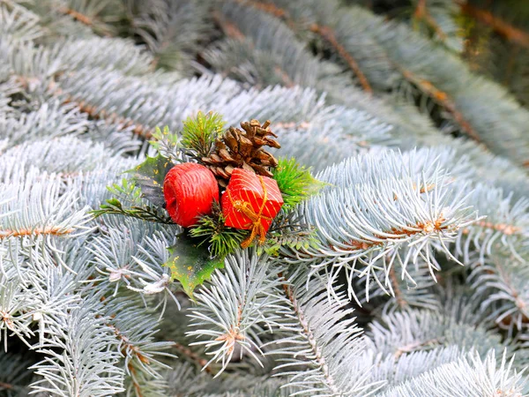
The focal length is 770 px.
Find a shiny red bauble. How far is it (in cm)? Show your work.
Pixel: (189, 192)
Edge pixels: (184, 227), (195, 163)
Apparent size = sqrt((195 - 184)**2 + (227 - 163)**2) = 65 px
True size ~ 3.0 cm
Depth = focal length * true size / apparent size = 770 * 3.0 / 65 = 35.5 cm
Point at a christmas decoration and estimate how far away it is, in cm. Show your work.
Pixel: (217, 195)
Edge pixels: (111, 190), (314, 193)
Apparent size = sqrt((314 - 111)**2 + (193 - 190)**2) = 203 px
True size ~ 9.8 cm
Depth = focal length * true size / apparent size = 770 * 9.8 / 203 = 37.2 cm
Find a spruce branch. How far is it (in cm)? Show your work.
Pixel: (235, 308)
Edge pixels: (216, 375), (258, 256)
Apparent size = sqrt((258 - 216)**2 + (375 - 256)**2) = 126 px
True size ~ 5.9 cm
Depth = focal length * true size / apparent size = 770 * 5.9 / 126 = 36.1 cm
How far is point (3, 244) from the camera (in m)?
0.35
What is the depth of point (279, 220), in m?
0.38
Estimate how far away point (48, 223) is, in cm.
35.4
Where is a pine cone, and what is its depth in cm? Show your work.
Pixel: (242, 151)
Edge pixels: (209, 168), (276, 135)
Apparent size = sqrt((276 - 209)**2 + (168 - 135)**2) = 75 px
True size ~ 3.7 cm
Depth = focal length * true size / apparent size = 770 * 3.7 / 75 = 38.0 cm
